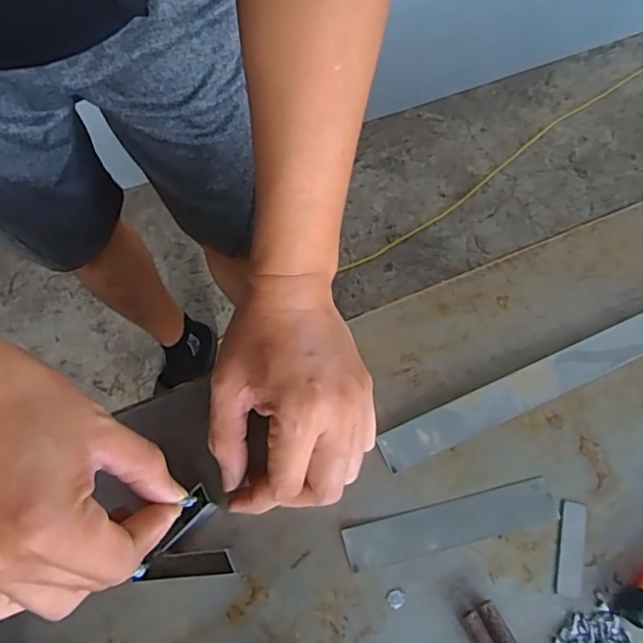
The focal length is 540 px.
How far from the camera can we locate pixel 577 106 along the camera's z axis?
4.584 ft

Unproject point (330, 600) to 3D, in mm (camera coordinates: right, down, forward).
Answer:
(5, 161, 313)

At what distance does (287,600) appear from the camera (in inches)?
12.36

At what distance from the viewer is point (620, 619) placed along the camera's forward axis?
0.307 meters

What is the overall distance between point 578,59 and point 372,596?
1.597m

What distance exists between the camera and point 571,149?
1.368m

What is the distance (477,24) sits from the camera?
159.4 centimetres

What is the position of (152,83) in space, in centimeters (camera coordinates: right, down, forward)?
(-16.0, -22.5, 51.5)

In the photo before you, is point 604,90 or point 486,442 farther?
point 604,90

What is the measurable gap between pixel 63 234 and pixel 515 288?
54.3 cm

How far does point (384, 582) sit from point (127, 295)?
0.668 meters

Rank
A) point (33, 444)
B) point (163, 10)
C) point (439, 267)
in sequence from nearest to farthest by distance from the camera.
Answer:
point (33, 444) → point (163, 10) → point (439, 267)

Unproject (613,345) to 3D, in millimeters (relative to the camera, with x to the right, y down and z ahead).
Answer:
(196, 16, 365)

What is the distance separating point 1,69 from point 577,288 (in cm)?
49.3

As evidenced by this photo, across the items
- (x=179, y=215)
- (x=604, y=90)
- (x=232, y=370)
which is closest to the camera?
(x=232, y=370)

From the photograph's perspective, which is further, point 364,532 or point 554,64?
point 554,64

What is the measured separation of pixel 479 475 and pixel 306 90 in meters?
0.247

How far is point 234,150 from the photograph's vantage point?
1.938 feet

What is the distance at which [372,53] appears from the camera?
30.8 centimetres

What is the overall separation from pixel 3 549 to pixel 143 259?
2.259ft

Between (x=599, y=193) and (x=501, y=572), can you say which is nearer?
(x=501, y=572)

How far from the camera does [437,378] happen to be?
361 millimetres

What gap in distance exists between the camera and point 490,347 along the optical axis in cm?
36.9
